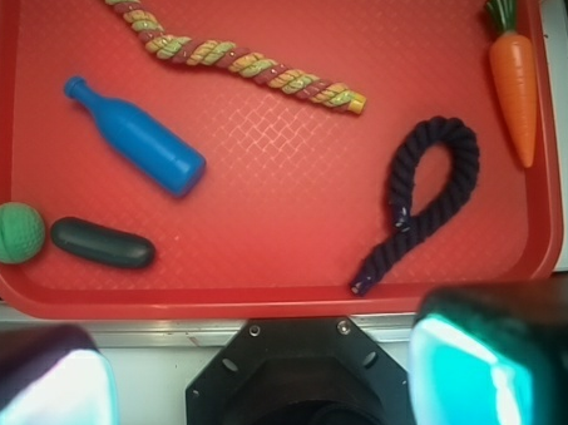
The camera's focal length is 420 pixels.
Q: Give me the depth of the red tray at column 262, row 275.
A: 291mm, roughly.
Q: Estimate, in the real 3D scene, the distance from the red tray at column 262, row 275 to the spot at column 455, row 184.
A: Around 151mm.
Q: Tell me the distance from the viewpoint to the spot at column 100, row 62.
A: Estimated at 292mm.
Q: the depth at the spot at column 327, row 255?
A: 295mm, roughly.
